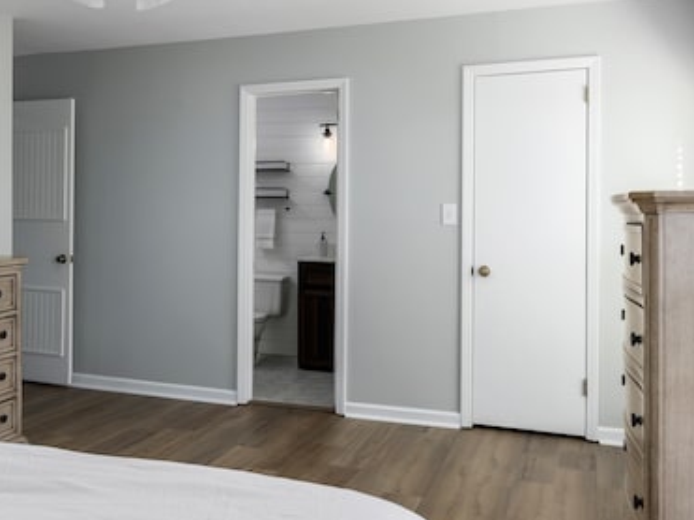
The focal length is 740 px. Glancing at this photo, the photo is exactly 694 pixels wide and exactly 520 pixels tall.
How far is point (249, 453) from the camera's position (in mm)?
3919

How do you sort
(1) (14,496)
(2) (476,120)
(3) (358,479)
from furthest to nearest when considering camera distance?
(2) (476,120) > (3) (358,479) > (1) (14,496)

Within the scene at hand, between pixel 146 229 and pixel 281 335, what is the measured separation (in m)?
1.91

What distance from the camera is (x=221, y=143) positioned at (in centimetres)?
479

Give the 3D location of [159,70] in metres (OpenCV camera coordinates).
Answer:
(-1.27, -1.29, 4.87)

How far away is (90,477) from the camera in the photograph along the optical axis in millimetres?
1409

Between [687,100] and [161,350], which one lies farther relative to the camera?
[161,350]

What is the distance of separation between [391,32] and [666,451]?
3133mm

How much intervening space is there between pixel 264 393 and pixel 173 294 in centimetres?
97

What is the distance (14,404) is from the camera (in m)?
3.69

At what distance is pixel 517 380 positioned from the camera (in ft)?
14.4

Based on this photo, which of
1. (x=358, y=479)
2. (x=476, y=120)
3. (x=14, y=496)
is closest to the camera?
(x=14, y=496)

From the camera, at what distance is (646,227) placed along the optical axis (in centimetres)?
200

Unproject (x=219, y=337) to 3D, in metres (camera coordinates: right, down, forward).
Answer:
(-0.85, 0.51, 4.88)

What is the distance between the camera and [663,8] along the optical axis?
4085 mm

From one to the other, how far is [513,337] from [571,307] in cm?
35

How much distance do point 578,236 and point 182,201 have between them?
97.0 inches

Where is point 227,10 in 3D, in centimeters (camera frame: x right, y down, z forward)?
(-68, -142, 409)

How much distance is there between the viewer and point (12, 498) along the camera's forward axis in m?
1.31

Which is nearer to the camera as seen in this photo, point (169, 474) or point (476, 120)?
point (169, 474)

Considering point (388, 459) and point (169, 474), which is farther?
point (388, 459)

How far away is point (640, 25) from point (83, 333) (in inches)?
158

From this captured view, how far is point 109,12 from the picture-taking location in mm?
4055
